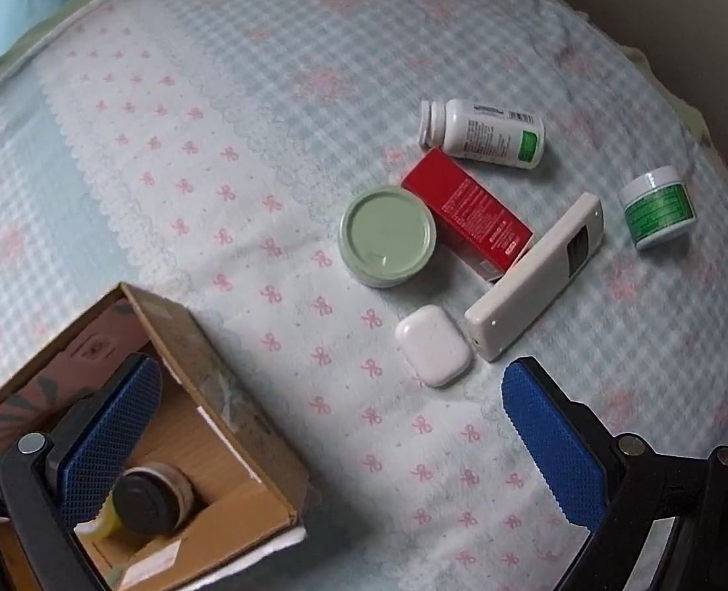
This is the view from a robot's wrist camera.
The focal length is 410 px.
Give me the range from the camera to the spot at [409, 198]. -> 29.0cm or so.
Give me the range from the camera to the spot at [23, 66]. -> 33.4cm or so.
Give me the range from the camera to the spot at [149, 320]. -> 21.1cm or so.
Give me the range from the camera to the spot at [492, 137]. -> 30.4cm or so.
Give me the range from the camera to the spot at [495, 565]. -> 27.8cm or so.
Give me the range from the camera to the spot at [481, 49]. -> 35.7cm or so.
